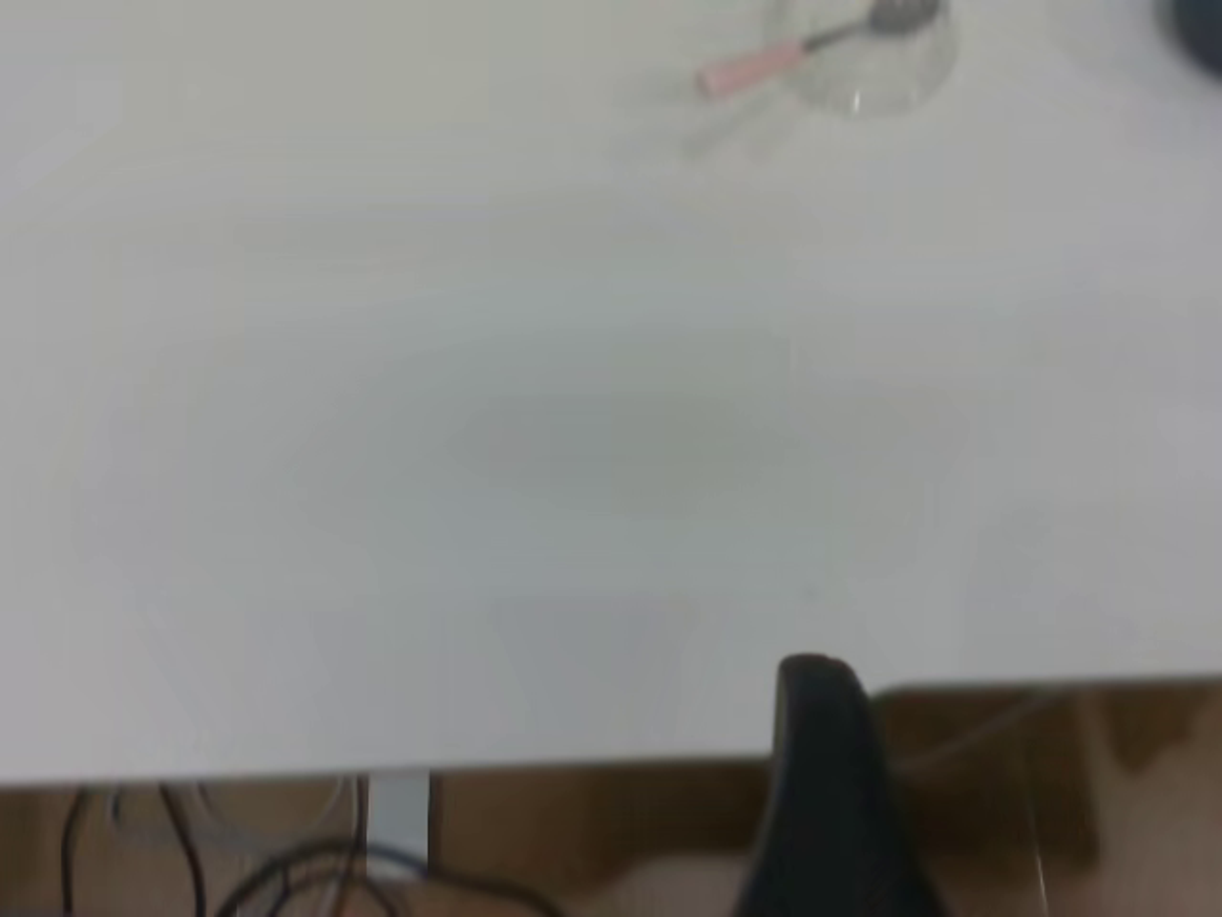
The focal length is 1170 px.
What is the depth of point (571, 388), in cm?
49.4
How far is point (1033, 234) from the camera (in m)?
0.521
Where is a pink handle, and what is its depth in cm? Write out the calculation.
Pixel: (753, 67)
Opposite edges: (699, 86), (804, 51)
Apparent size = √((804 - 699)² + (86 - 51)²) = 111 px
Physical size ≈ 5.3 cm
Depth = focal length × physical size / apparent size = 1170 × 5.3 / 111 = 55.9 cm
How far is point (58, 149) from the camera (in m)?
0.528
